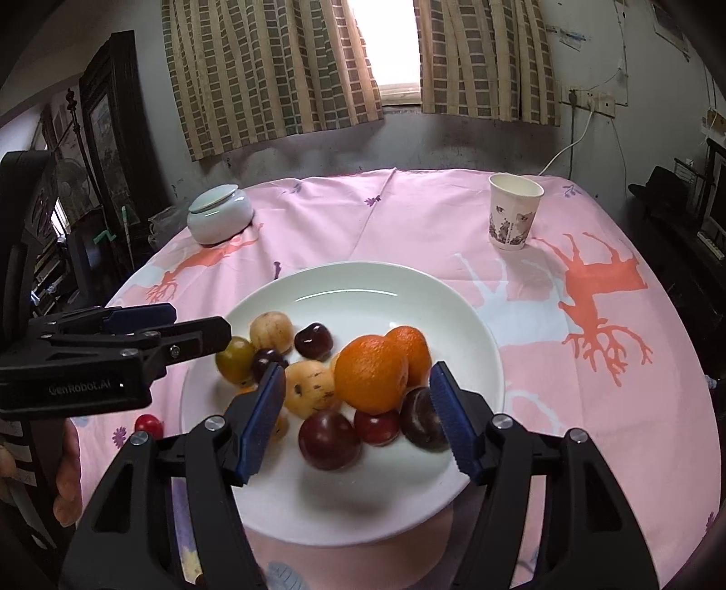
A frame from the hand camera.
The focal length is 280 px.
Seen from the camera, the pale lidded ceramic jar located at (220, 213) lies at a depth of 45 centimeters.
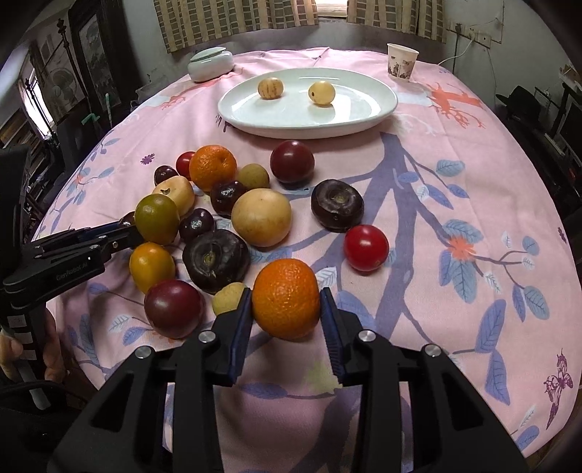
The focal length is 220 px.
Seen from the camera, pixel (168, 90) lies at a depth of 48 centimeters.
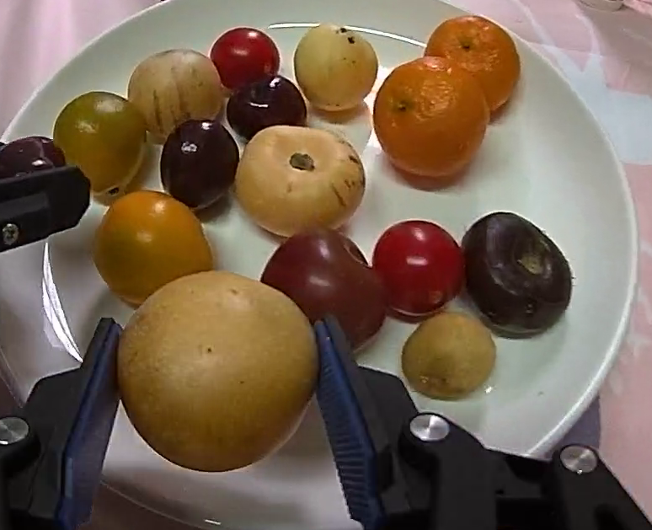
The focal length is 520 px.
Seen from the camera, the tan round pear located at (218, 372) lies at a depth of 10 centimeters.
